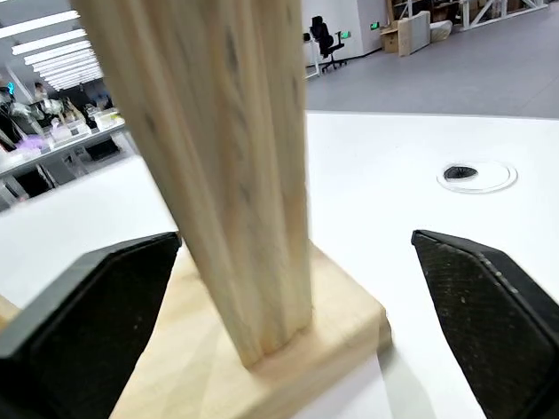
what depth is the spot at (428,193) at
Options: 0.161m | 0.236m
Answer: 0.236m
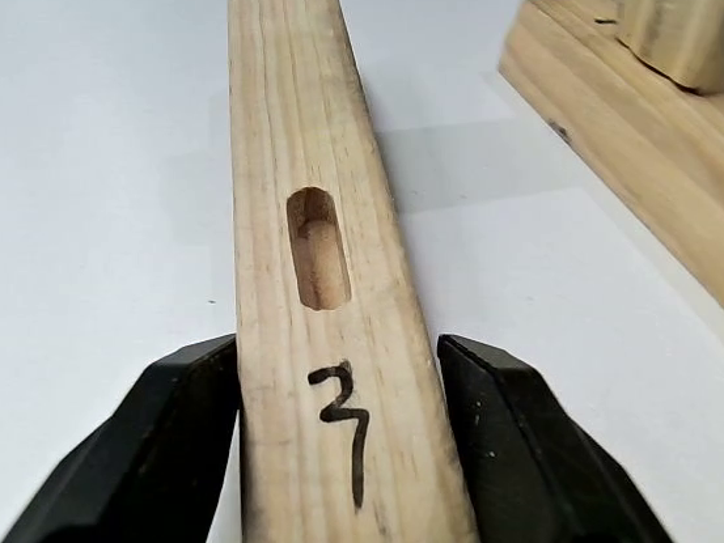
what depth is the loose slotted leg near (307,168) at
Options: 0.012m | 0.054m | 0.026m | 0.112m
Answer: 0.112m
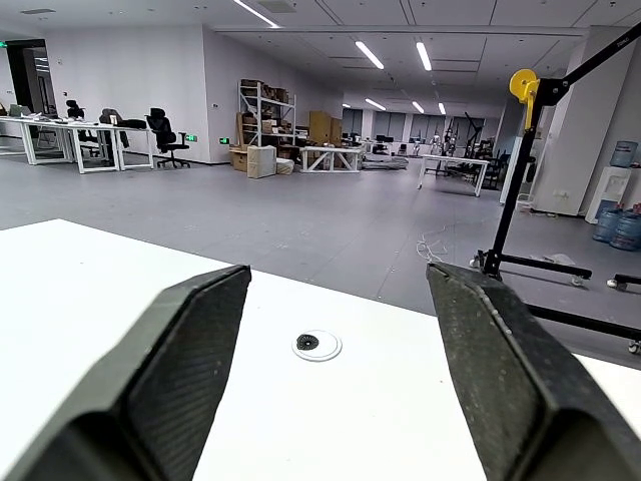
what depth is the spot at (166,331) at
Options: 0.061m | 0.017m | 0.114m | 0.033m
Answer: 0.061m
